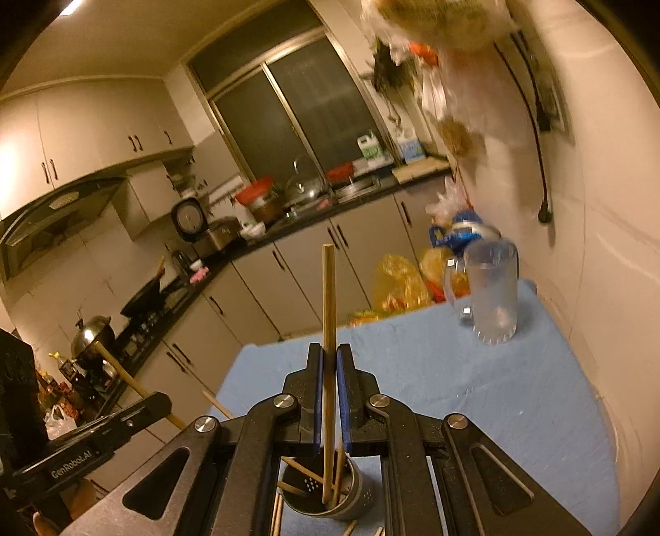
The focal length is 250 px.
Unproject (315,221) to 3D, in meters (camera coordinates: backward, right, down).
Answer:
(-1.341, -0.054, -0.343)

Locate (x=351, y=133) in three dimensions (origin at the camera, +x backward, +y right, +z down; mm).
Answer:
(-1591, 186, -1092)

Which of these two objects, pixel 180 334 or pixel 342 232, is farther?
pixel 342 232

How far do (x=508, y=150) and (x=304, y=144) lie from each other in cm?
153.4

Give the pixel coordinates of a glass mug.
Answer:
(493,289)

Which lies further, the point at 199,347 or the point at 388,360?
the point at 199,347

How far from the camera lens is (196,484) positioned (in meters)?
0.043

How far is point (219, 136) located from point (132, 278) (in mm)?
1223

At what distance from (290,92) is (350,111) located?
478 millimetres

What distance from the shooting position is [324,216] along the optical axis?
4.323 ft

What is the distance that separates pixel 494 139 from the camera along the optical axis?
19.36 inches

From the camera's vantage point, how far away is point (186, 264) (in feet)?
5.360

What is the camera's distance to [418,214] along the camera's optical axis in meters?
1.214

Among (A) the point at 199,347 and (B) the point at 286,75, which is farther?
(B) the point at 286,75

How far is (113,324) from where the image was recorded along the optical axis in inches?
43.61

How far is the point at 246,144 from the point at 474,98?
5.978ft

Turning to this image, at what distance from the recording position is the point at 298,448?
2.64 inches

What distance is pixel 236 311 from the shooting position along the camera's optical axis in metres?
1.493
